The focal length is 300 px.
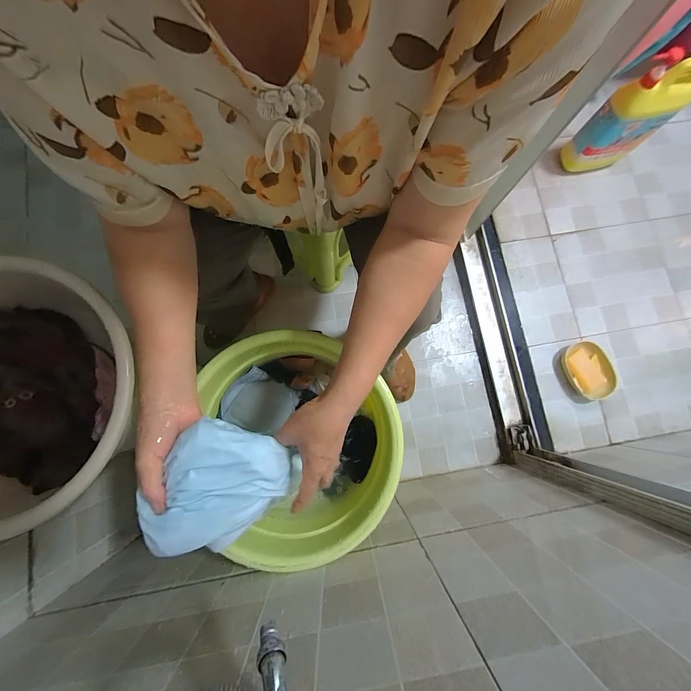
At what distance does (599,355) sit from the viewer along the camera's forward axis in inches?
30.71

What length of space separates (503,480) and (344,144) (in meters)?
0.721

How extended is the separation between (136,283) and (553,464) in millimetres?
777

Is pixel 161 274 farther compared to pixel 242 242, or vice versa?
pixel 242 242

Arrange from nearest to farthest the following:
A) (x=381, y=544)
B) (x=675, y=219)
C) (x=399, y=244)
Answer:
1. (x=399, y=244)
2. (x=381, y=544)
3. (x=675, y=219)

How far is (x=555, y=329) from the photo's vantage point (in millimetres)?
807

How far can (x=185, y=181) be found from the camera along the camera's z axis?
0.292 meters

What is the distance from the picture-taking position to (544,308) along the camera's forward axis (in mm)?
816

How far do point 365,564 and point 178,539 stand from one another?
269mm

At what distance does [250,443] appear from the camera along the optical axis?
1.077 feet

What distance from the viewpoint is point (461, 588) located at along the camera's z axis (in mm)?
359

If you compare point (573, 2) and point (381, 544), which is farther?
point (381, 544)

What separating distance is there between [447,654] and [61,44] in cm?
54.4

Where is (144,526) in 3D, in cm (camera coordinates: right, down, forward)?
(-21.4, 19.2, 31.9)

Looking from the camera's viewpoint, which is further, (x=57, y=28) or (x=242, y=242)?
(x=242, y=242)

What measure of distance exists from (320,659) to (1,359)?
18.59 inches

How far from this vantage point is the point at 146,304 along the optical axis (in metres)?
0.327

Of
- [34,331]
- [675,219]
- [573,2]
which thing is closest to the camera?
[573,2]

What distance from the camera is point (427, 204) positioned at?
0.987 feet

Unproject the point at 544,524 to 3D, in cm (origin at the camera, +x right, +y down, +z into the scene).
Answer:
(31.5, 28.3, 47.3)

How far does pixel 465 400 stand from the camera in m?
0.790

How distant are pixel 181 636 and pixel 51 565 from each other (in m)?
0.322

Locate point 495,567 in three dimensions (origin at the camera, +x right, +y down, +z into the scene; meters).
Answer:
(0.190, 0.282, 0.380)
